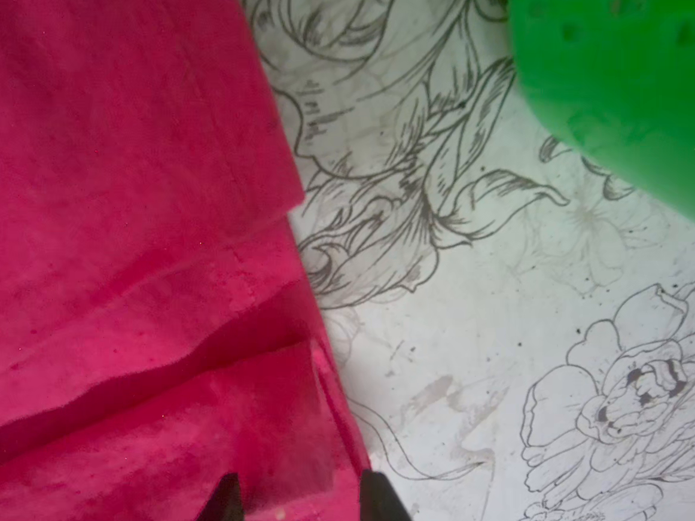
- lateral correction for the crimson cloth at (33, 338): left
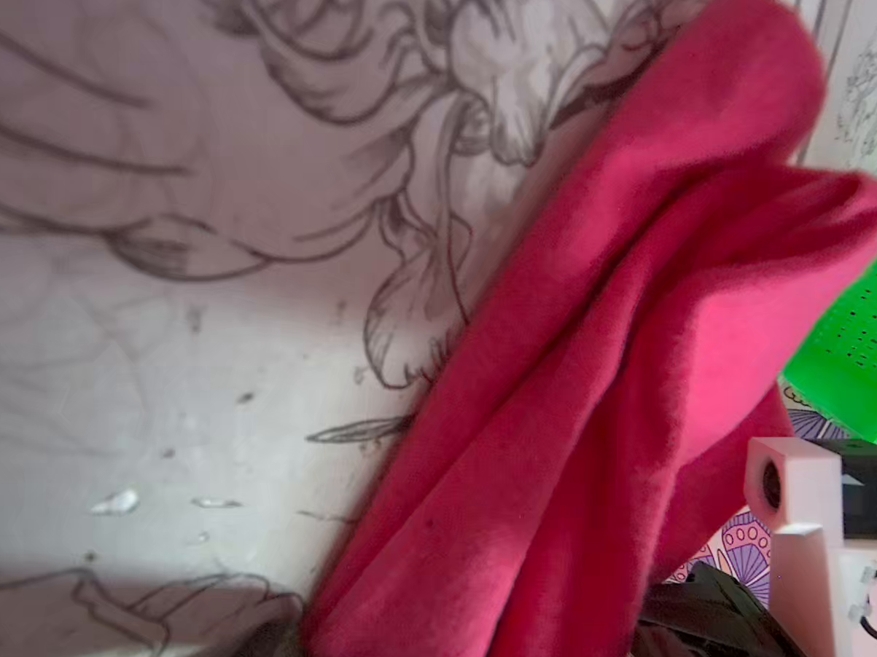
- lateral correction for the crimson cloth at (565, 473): right
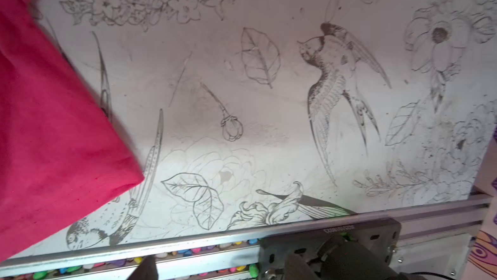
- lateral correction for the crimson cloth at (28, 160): left
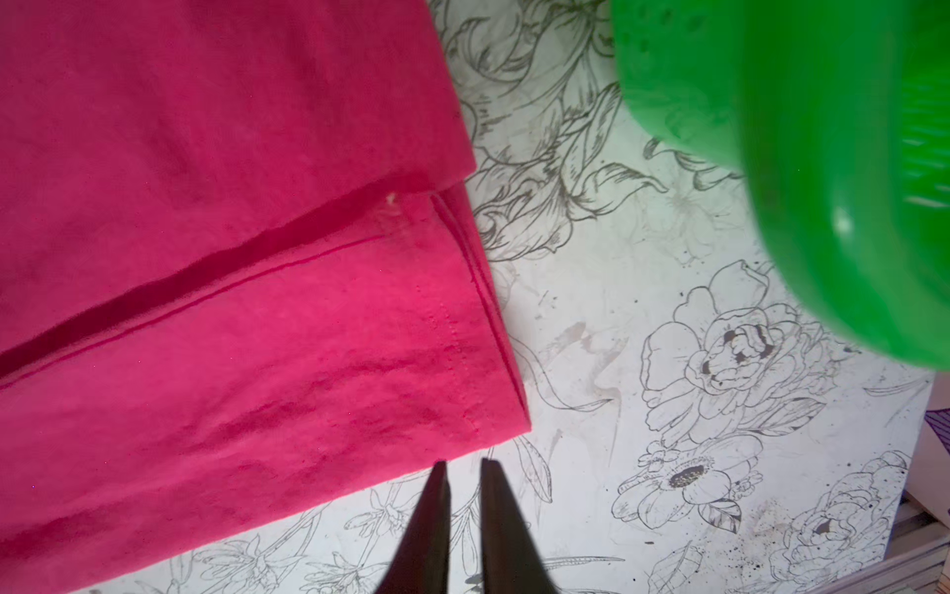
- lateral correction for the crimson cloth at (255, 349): left
